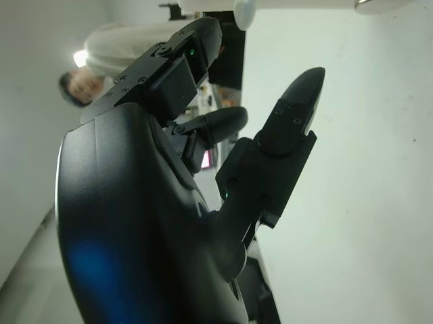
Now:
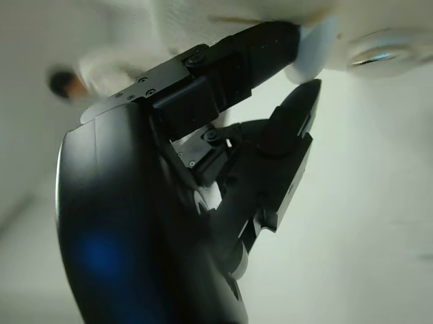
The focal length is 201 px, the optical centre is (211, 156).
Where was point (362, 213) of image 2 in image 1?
[419, 116]
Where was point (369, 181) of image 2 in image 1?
[426, 83]
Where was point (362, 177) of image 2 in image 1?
[419, 81]
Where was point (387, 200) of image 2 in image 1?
out of view
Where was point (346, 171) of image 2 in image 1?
[403, 79]
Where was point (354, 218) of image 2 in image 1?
[412, 122]
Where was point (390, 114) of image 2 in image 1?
out of view
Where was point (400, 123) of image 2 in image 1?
out of view
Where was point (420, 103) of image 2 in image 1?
out of view
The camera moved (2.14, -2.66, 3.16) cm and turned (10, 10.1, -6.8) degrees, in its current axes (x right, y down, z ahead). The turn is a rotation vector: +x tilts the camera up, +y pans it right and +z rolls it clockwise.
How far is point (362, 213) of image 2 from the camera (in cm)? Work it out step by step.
In image 1: (419, 116)
Lens distortion: too large to triangulate
Depth: about 14.6 cm
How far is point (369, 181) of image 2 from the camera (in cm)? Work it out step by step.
In image 1: (426, 83)
Lens distortion: too large to triangulate
Depth: about 14.3 cm
